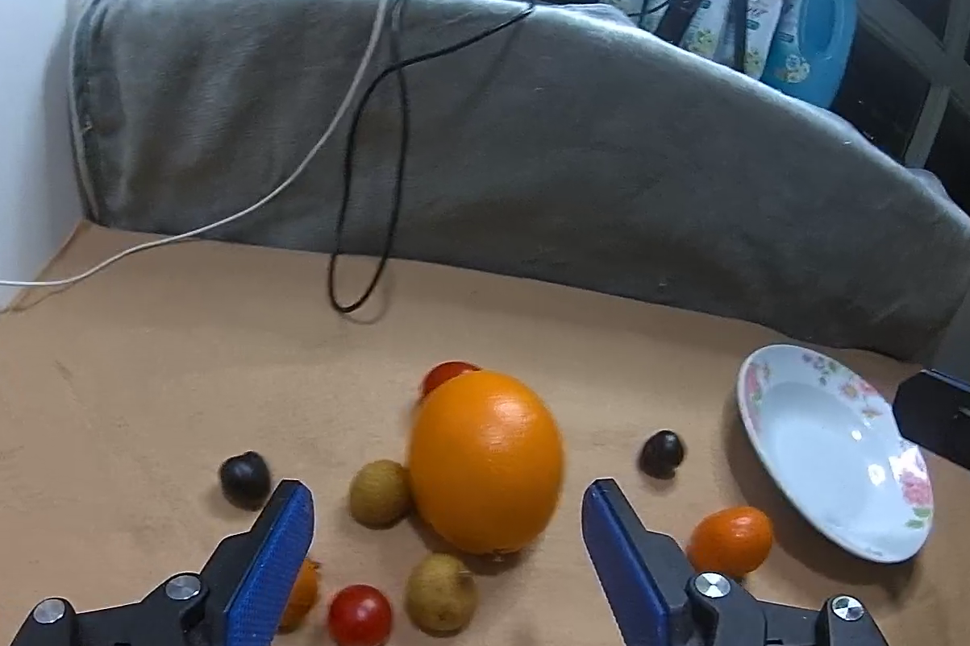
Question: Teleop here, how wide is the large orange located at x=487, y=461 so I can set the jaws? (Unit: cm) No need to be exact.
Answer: 6

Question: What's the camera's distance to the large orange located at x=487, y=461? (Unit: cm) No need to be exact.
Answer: 17

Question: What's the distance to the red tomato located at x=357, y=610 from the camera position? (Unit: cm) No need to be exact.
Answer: 15

